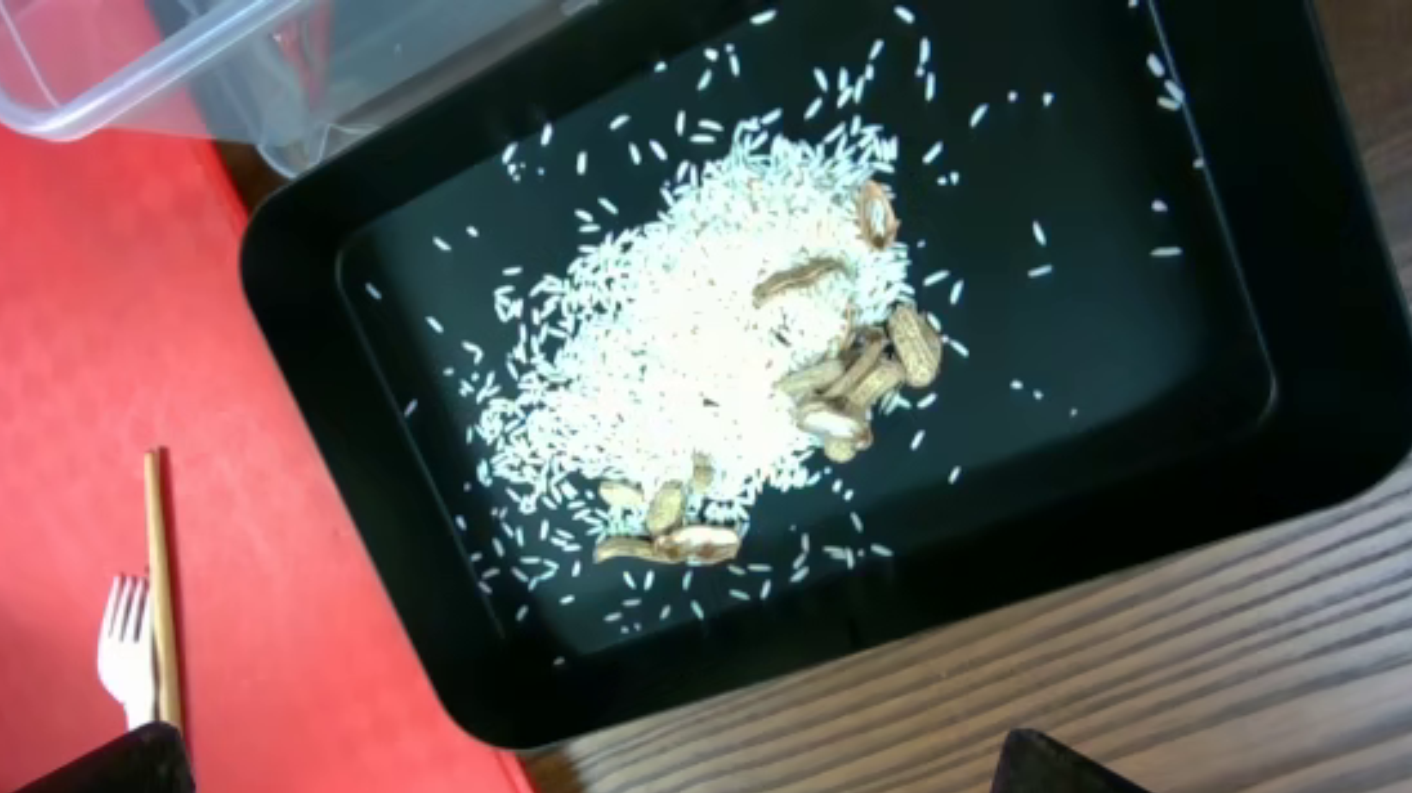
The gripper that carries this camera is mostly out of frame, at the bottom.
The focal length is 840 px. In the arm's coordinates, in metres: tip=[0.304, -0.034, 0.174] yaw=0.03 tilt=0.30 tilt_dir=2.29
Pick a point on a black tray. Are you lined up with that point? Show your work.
Black tray: at (1212, 410)
Where the gripper would land: (701, 461)
Offset right in the picture ≈ 0.145 m
Offset up in the picture ≈ 0.021 m
Picture right, in the arm's axes = (cos(yaw), sin(yaw)) = (cos(0.03), sin(0.03)) = (1.000, 0.030)
Picture up, in the arm's axes = (-sin(yaw), cos(yaw)) = (-0.030, 1.000)
Move = offset right × picture right + offset up × picture up = 0.145 × (1.000, 0.030) + 0.021 × (-0.030, 1.000) = (0.144, 0.025) m
New position = tip + move = (0.304, -0.034) + (0.144, 0.025) = (0.448, -0.009) m
Distance to move = √(0.144² + 0.025²) = 0.146 m
Lined up (within 0.02 m)? 0.146 ≥ 0.02, so no
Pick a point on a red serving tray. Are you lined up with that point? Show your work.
Red serving tray: at (16, 335)
Where the gripper would land: (701, 461)
Offset right in the picture ≈ -0.262 m
Offset up in the picture ≈ 0.036 m
Picture right, in the arm's axes = (cos(yaw), sin(yaw)) = (cos(0.03), sin(0.03)) = (1.000, 0.030)
Picture up, in the arm's axes = (-sin(yaw), cos(yaw)) = (-0.030, 1.000)
Move = offset right × picture right + offset up × picture up = -0.262 × (1.000, 0.030) + 0.036 × (-0.030, 1.000) = (-0.263, 0.028) m
New position = tip + move = (0.304, -0.034) + (-0.263, 0.028) = (0.041, -0.006) m
Distance to move = √((-0.263)² + 0.028²) = 0.264 m
Lined up (within 0.02 m)? 0.264 ≥ 0.02, so no
